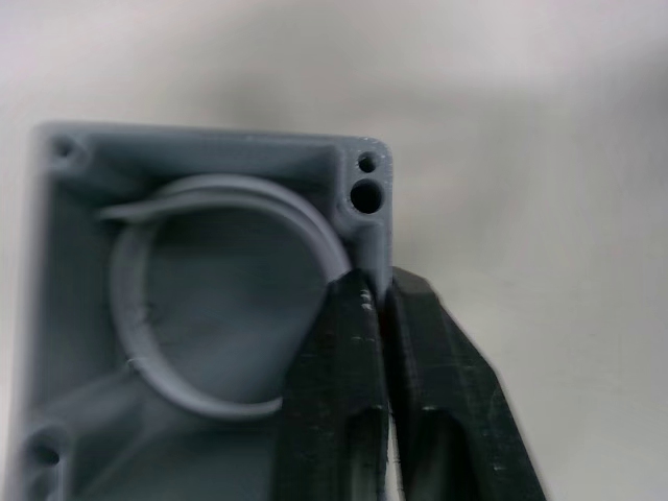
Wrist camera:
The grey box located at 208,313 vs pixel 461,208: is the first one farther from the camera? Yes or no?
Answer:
No
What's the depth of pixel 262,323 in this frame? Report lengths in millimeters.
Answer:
~102 millimeters
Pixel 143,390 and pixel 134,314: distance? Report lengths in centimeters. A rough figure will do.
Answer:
~2 centimeters
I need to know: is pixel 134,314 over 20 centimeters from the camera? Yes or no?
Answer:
No
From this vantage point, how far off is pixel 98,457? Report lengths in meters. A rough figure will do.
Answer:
~0.08 meters
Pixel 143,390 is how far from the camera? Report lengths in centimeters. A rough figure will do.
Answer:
~10 centimeters
